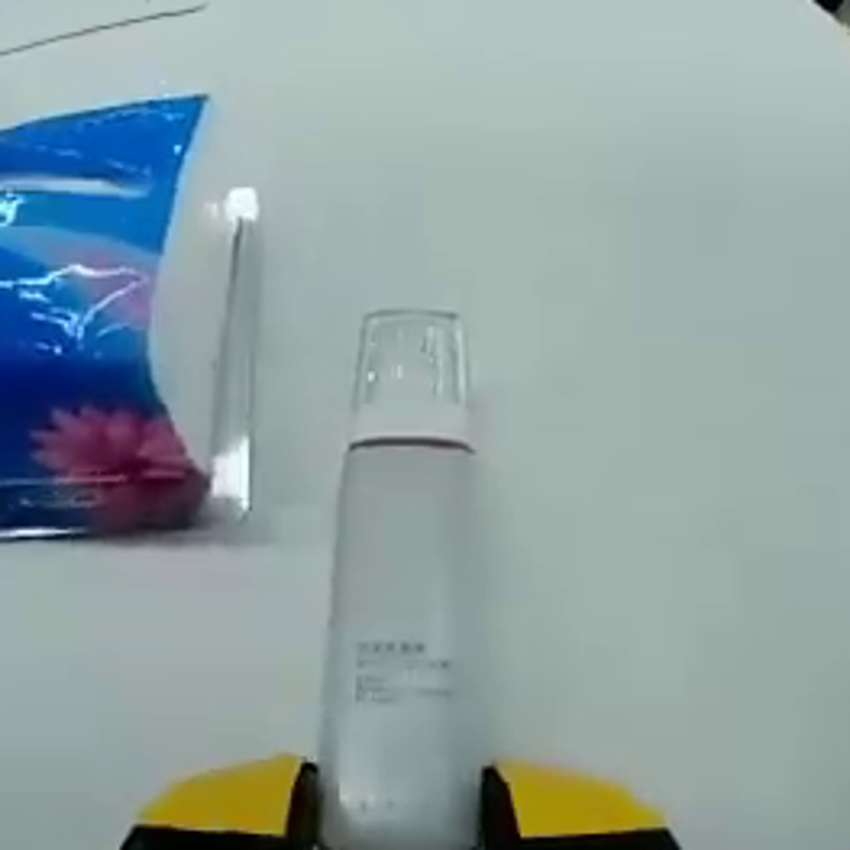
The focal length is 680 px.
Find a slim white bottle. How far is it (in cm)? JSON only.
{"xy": [402, 735], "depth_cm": 11.0}
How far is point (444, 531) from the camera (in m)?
0.133
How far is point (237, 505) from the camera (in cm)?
16.5
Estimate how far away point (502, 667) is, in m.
0.145
